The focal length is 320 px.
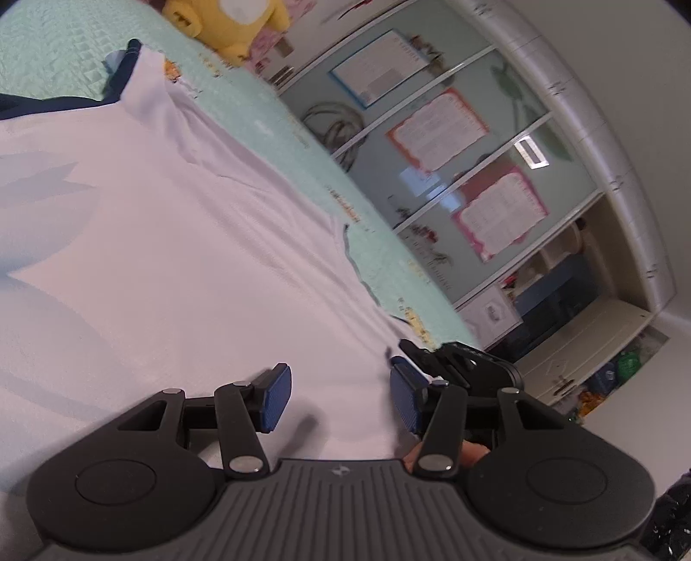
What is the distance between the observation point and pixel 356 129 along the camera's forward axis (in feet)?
6.558

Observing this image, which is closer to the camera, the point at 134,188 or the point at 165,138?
the point at 134,188

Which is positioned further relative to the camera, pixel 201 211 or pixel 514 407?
pixel 201 211

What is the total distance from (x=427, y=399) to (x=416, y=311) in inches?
20.43

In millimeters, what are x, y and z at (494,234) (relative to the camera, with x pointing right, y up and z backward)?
(1048, 393, -1995)

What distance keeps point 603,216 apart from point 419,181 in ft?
5.367

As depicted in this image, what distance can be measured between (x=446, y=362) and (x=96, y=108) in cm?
33.8

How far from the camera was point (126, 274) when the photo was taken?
108 mm

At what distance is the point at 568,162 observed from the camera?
174.6 centimetres

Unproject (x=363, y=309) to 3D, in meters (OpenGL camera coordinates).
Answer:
(0.023, -0.017, -0.323)

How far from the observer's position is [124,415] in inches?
2.77

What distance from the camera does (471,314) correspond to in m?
2.146

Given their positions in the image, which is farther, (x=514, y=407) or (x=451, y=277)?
(x=451, y=277)

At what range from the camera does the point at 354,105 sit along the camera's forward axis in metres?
1.951

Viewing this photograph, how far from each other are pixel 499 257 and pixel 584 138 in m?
1.192

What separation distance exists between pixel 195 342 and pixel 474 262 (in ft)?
7.190

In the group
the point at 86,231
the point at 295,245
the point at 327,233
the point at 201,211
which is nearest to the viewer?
the point at 86,231

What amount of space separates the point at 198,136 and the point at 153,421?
26.8 cm

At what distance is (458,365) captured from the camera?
0.820 ft

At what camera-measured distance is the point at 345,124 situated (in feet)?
6.558

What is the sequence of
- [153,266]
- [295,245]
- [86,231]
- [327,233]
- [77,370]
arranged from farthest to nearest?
[327,233]
[295,245]
[153,266]
[86,231]
[77,370]

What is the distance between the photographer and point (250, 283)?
179mm

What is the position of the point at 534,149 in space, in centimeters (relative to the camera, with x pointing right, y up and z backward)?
(135.3, 99.6, -178.6)
